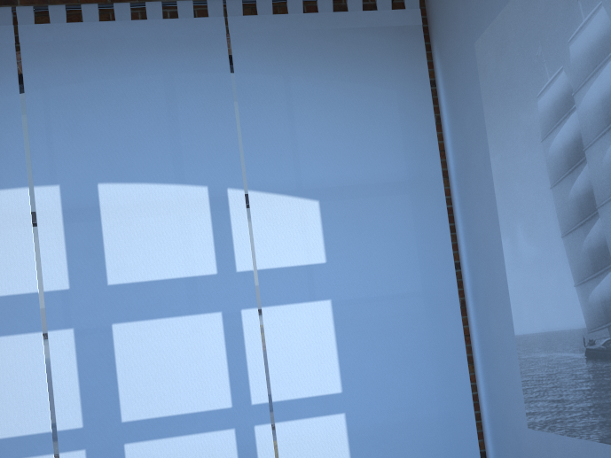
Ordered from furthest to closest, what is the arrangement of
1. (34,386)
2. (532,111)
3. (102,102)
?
(102,102) > (34,386) > (532,111)

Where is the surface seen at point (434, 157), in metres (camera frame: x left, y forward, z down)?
(-0.90, 5.48, -0.50)

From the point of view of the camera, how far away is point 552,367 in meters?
4.12

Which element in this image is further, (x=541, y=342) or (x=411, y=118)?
(x=411, y=118)

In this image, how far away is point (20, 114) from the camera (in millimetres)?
5175

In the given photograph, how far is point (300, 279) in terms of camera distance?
205 inches

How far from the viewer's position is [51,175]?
513 centimetres

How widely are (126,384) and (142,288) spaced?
619 millimetres

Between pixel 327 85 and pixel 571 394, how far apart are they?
2.69 m

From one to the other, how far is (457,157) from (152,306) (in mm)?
2251

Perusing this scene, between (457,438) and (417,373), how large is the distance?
0.52 m

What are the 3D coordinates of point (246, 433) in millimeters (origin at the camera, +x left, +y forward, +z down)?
(383, 4999, 1317)

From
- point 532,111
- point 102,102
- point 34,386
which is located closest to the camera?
point 532,111

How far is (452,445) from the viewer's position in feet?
16.9

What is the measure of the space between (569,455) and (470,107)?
224cm

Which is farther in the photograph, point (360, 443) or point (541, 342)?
point (360, 443)

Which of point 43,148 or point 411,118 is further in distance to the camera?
point 411,118

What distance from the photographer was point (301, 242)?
17.3 ft

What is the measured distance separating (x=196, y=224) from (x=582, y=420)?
2.69 metres

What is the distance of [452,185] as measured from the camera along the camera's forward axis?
5.48 metres

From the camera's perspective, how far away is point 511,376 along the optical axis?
15.4 ft

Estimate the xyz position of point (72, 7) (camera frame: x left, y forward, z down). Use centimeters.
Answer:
(151, 533, -143)

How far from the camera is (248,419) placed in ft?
16.5
